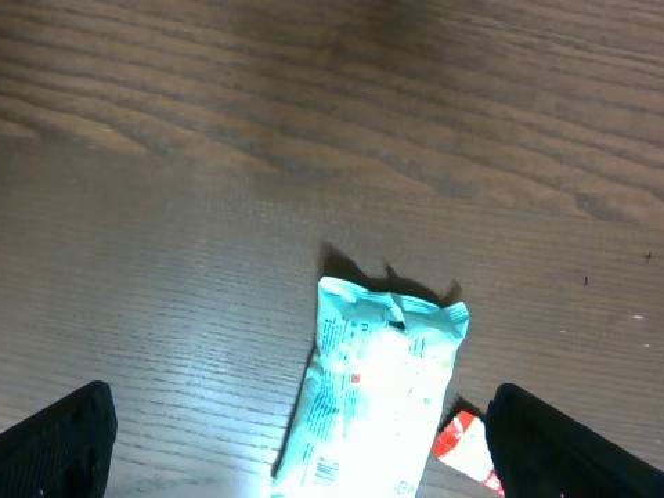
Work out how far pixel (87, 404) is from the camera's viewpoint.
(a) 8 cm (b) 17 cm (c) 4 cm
a

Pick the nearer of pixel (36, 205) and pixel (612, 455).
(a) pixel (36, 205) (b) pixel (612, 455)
b

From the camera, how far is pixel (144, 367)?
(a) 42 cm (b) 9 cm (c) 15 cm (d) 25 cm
d

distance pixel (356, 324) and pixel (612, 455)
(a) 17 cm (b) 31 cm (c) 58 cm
a

